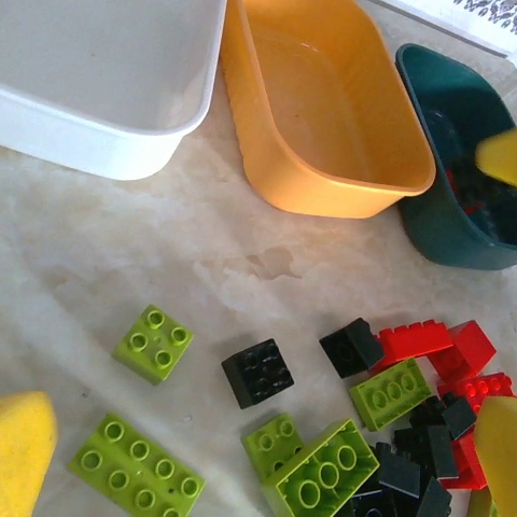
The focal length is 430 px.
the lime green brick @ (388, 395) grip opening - 31 millimetres
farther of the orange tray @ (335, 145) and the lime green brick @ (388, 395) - the orange tray
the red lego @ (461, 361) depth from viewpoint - 324 millimetres
